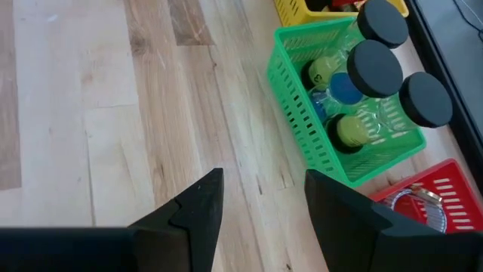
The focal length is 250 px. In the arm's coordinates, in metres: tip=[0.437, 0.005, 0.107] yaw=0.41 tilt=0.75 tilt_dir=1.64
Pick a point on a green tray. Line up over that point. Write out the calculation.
Green tray: at (302, 113)
Going straight down, the gripper lands at: (212, 201)
Error right in the picture ~ 0.073 m
Error up in the picture ~ 0.077 m
Picture right, in the arm's axes = (cos(yaw), sin(yaw)) = (cos(0.41), sin(0.41)) = (0.917, 0.399)
Picture up, in the arm's axes = (-sin(yaw), cos(yaw)) = (-0.399, 0.917)
Move = error right * picture right + error up * picture up = 0.073 * (0.917, 0.399) + 0.077 * (-0.399, 0.917) = (0.036, 0.100) m
New position = tip + move = (0.437, 0.005) + (0.036, 0.100) = (0.473, 0.105) m
Length of the move = sqrt(0.036**2 + 0.100**2) = 0.106 m
Lined up before moving (within 0.02 m)? 0.106 >= 0.02, so no
